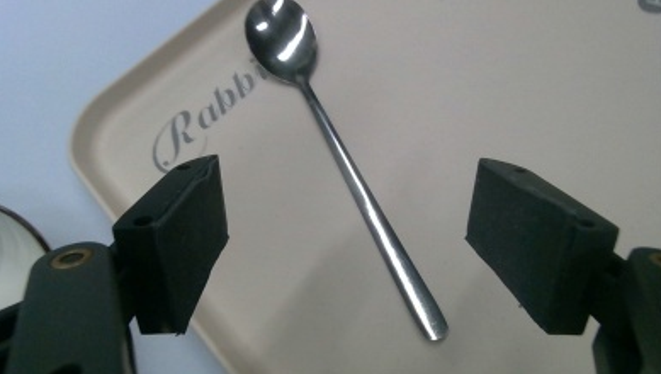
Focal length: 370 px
**Question:** The spoon at <345, 169> is how far from the camera in mm?
**Answer:** ~169 mm

**Question:** Is the beige tray at <505, 89> nearer the camera than the surface at <131, 294>, or is it the reverse?
**Answer:** the surface at <131, 294>

**Question:** Identify the one closer to the camera: the surface at <298, 160> or the surface at <502, 344>.
**Answer:** the surface at <502, 344>

**Question:** camera distance: the surface at <116, 206> less than the surface at <376, 39>? Reply YES or NO.
**Answer:** YES

